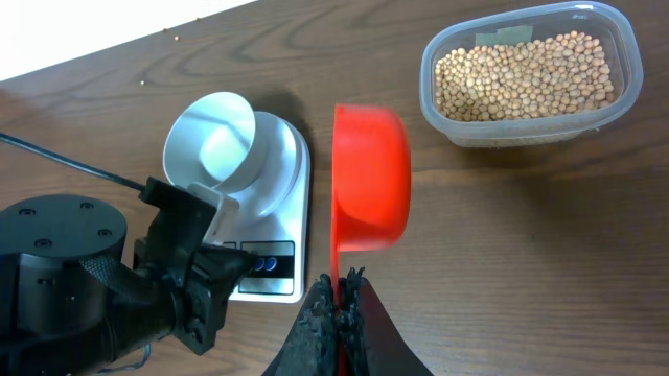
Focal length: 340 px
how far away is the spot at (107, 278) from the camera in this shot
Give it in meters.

0.185 m

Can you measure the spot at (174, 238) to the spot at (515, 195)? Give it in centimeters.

30.2 cm

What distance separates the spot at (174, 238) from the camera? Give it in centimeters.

26.5 cm

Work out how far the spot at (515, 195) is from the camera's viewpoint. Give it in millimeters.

316 mm

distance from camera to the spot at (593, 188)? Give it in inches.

11.7 in

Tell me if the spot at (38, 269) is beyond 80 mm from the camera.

Yes

